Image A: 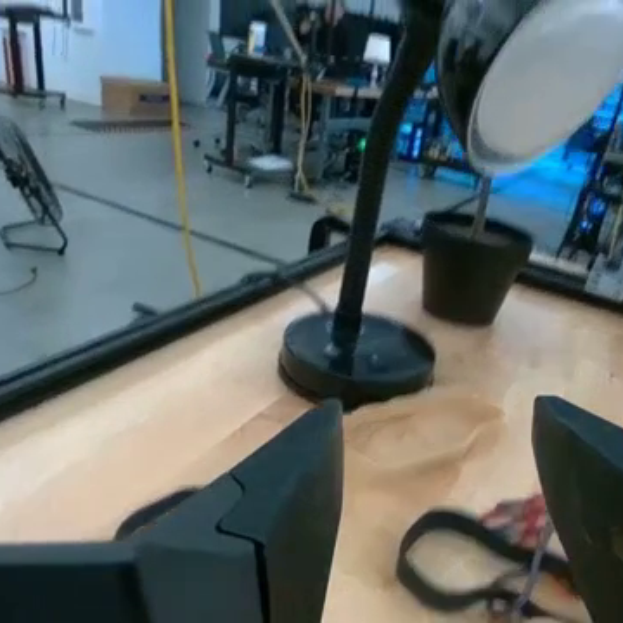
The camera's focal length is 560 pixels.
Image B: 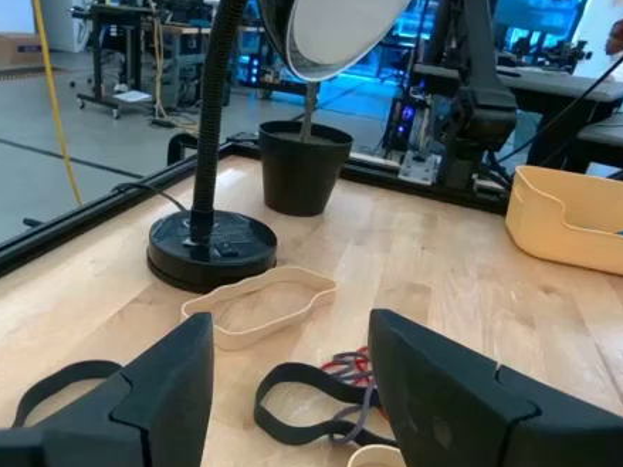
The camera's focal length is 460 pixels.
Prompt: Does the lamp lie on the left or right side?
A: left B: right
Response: A

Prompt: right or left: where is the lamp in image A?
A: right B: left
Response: A

